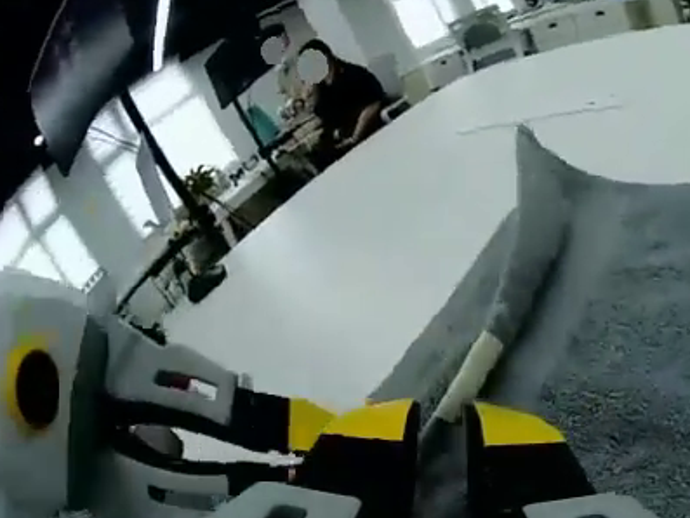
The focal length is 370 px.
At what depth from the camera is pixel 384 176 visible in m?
0.599

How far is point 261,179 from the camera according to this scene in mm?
2154

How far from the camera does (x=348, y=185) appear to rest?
2.268ft

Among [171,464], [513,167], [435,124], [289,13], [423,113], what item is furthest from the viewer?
[289,13]

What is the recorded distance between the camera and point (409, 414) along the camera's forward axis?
99mm

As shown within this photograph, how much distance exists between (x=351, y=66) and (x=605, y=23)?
175.7 centimetres

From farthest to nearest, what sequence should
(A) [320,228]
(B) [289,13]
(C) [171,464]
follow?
1. (B) [289,13]
2. (A) [320,228]
3. (C) [171,464]

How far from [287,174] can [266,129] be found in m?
0.370

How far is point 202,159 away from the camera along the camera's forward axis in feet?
12.562

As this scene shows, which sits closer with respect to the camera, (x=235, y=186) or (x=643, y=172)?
(x=643, y=172)

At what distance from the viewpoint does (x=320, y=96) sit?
2076 millimetres

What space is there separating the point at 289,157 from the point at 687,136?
211.9 cm

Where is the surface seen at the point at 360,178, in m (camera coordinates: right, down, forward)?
(0.027, -0.151, 0.679)

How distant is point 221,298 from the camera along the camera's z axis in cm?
59.5

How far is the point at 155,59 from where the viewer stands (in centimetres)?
314.6

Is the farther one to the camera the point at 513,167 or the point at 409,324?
the point at 513,167

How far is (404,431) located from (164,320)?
790mm

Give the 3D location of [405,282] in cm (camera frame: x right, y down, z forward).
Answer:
(5.1, 2.0, 30.6)

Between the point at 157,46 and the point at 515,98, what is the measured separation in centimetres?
366.5

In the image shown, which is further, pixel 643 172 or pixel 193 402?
pixel 643 172

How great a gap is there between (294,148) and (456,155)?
1.816m

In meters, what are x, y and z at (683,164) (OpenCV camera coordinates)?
(0.261, -0.072, 0.189)

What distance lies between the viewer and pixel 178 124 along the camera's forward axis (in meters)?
3.671
